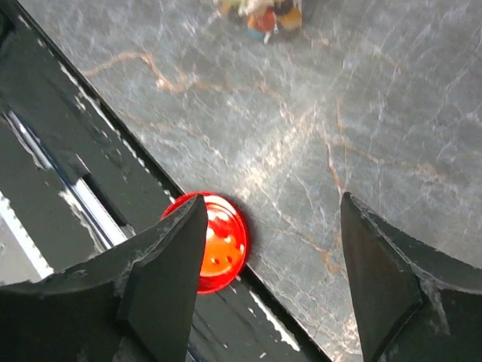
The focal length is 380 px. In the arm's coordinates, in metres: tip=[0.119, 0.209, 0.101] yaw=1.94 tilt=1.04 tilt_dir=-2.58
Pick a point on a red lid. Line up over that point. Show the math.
Red lid: at (226, 248)
Spot straight below the gripper: (321, 205)
Error right in the picture ≈ -0.060 m
Error up in the picture ≈ -0.027 m
Picture right, in the arm's axes = (cos(yaw), sin(yaw)) = (cos(1.94), sin(1.94)) = (-0.361, 0.933)
Picture up, in the arm's axes = (-sin(yaw), cos(yaw)) = (-0.933, -0.361)
Move = error right × picture right + error up × picture up = -0.060 × (-0.361, 0.933) + (-0.027) × (-0.933, -0.361) = (0.047, -0.046) m
Goal = tip + move = (0.119, 0.209) + (0.047, -0.046) = (0.166, 0.163) m
Distance to move = √(0.047² + (-0.046)²) = 0.066 m
Lined up to begin with (within 0.02 m)? 0.066 ≥ 0.02, so no
